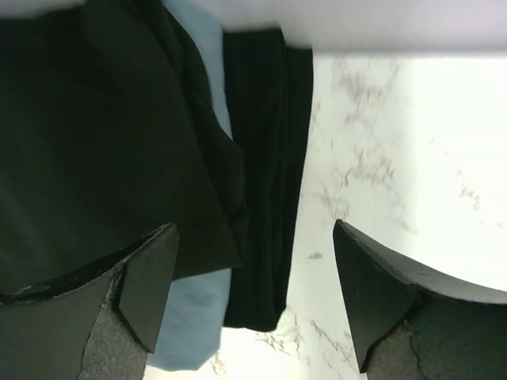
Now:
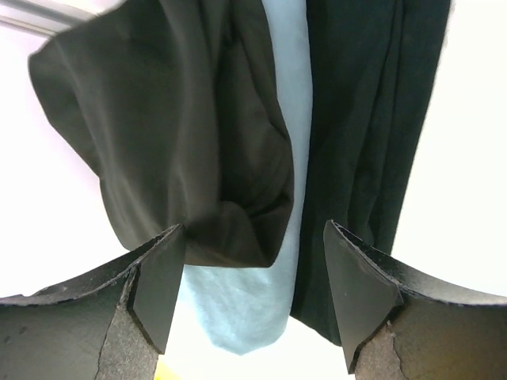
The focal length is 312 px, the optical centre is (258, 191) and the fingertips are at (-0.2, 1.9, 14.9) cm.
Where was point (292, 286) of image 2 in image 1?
[227, 297]
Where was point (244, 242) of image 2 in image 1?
[223, 245]
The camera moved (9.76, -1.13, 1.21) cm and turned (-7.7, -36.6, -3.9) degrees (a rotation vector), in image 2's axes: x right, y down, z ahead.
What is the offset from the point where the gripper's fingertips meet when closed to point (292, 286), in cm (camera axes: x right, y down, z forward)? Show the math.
Match in image 1: (227, 297)
Lens distortion: small
With the camera's turn undone = (227, 297) rotated by (7.7, 36.6, 3.9) degrees = (435, 268)
Shift in x = 435 - 292 = 143 px
Pixels from centre = 435 - 258 = 177 px
Depth = (focal length * move right - pixels from centre * move ahead) / shift = (312 * 9.76 - 177 * 1.21) / 143 = (3045.12 - 214.17) / 143 = 2830.95 / 143 = 19.8 cm
Right of the camera = (x - centre x) * depth / focal length = (292 - 258) * 19.8 / 312 = 2.2 cm
Down from the camera = (y - centre y) * depth / focal length = (286 - 191) * 19.8 / 312 = 6.0 cm
Offset = (right, down, depth) - fingertips = (2.2, 6.0, 19.8) - (-0.2, 1.9, 14.9) = (2.4, 4.1, 4.9) cm
Between the fingers? no
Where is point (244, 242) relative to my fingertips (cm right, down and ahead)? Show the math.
Match in image 1: (223, 245)
Lens distortion: small
With the camera's turn undone = (223, 245) rotated by (7.7, 36.6, 3.9) degrees = (436, 211)
Shift in x = 436 - 244 = 192 px
Pixels from centre = 436 - 258 = 178 px
Depth = (focal length * move right - pixels from centre * move ahead) / shift = (312 * 9.76 - 178 * 1.21) / 192 = (3045.12 - 215.38) / 192 = 2829.74 / 192 = 14.7 cm
Right of the camera = (x - centre x) * depth / focal length = (244 - 258) * 14.7 / 312 = -0.7 cm
Down from the camera = (y - centre y) * depth / focal length = (242 - 191) * 14.7 / 312 = 2.4 cm
Offset = (right, down, depth) - fingertips = (-0.7, 2.4, 14.7) - (-0.2, 1.9, 14.9) = (-0.5, 0.5, -0.2) cm
Between the fingers? yes
